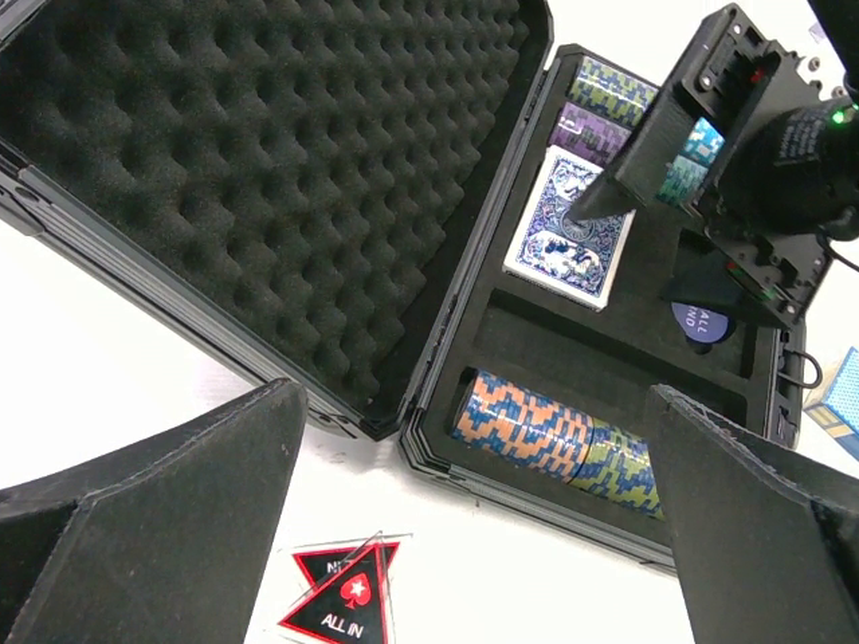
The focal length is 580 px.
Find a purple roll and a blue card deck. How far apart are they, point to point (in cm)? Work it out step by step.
Purple roll: pixel (592, 137), depth ≈ 38.3 cm
Blue card deck: pixel (564, 254), depth ≈ 34.8 cm
Difference in the image plane ≈ 8.5 cm
Depth difference = 38.3 - 34.8 = 3.5 cm
Distance = √(difference in the image plane² + depth difference²) = √(8.5² + 3.5²) = 9.2 cm
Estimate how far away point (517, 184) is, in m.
0.367
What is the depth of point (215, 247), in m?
0.222
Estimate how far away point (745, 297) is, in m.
0.305
